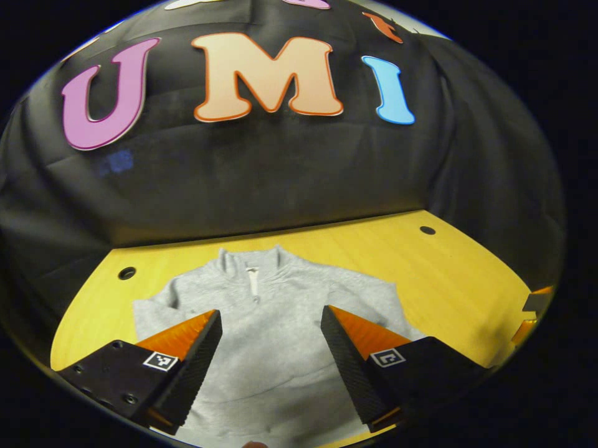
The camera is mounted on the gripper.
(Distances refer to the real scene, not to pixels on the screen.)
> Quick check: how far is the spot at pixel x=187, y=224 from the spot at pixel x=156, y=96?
From the spot at pixel x=187, y=224 to the spot at pixel x=156, y=96 it is 37.0 centimetres.
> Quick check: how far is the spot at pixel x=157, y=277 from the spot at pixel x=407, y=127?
From the spot at pixel x=157, y=277 to the spot at pixel x=407, y=127 it is 82.4 centimetres.
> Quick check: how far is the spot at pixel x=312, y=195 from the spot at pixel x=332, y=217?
From the spot at pixel x=312, y=195 to the spot at pixel x=332, y=217 it is 10.2 centimetres.
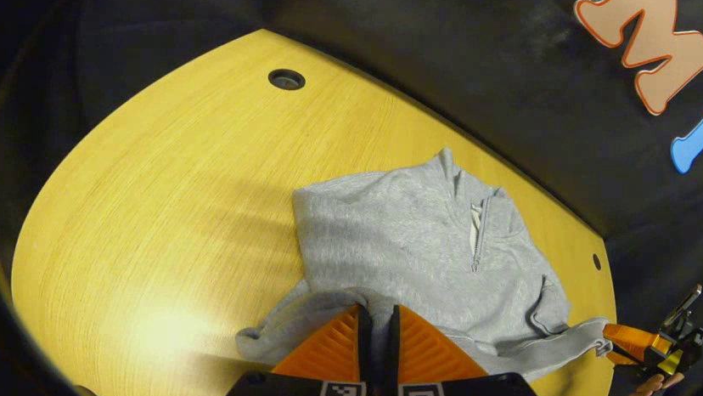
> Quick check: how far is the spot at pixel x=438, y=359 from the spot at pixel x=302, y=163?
From the spot at pixel x=438, y=359 to the spot at pixel x=302, y=163 it is 24.9 centimetres.
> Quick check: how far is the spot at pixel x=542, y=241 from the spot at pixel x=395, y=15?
From the spot at pixel x=542, y=241 to the spot at pixel x=395, y=15 it is 49.2 centimetres.
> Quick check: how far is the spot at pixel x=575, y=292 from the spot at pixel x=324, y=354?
From the spot at pixel x=575, y=292 to the spot at pixel x=324, y=354 it is 55.2 centimetres.
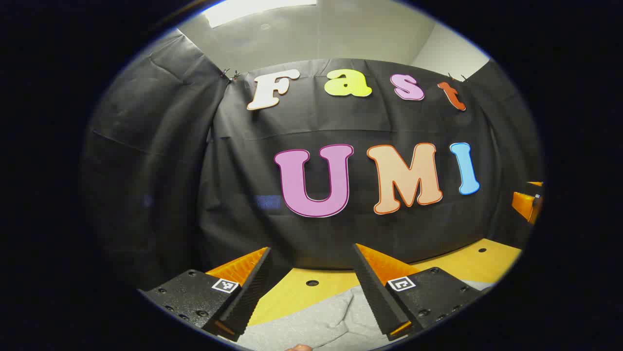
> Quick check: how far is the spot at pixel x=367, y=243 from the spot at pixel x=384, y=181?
From the spot at pixel x=367, y=243 to the spot at pixel x=384, y=181 it is 29.5 centimetres.
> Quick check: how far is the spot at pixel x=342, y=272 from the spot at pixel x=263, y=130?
From the spot at pixel x=342, y=272 to the spot at pixel x=263, y=130 it is 83.3 centimetres.
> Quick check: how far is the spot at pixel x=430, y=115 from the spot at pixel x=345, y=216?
From the spot at pixel x=430, y=115 to the spot at pixel x=345, y=216 it is 74.8 centimetres.
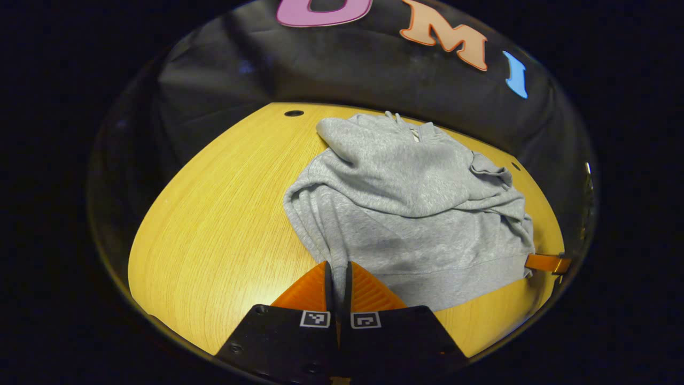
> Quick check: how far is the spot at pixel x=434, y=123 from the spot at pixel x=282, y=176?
From the spot at pixel x=434, y=123 to the spot at pixel x=282, y=176 it is 54.8 centimetres.
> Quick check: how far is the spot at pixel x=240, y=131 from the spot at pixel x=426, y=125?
From the spot at pixel x=240, y=131 to the spot at pixel x=426, y=125 it is 45.8 centimetres.
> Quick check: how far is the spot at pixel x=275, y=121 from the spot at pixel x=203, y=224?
From the spot at pixel x=275, y=121 to the spot at pixel x=203, y=224 it is 33.6 centimetres.
